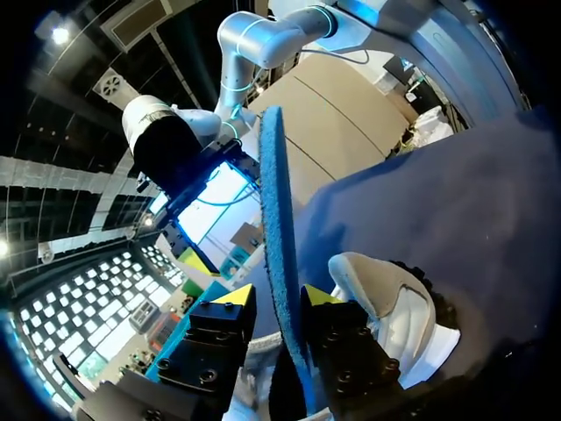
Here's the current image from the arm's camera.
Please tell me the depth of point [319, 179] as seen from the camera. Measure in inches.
~85.0 inches
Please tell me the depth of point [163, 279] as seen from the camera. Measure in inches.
~254.2 inches
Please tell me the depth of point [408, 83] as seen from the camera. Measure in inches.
~57.6 inches
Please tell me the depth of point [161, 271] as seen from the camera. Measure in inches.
~258.6 inches
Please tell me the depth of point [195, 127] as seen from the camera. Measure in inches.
~11.6 inches
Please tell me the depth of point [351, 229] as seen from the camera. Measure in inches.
~14.8 inches
